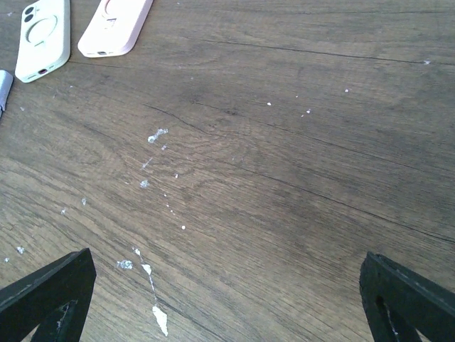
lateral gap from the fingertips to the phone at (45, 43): 9.5 inches to the left
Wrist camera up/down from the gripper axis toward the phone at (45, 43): up
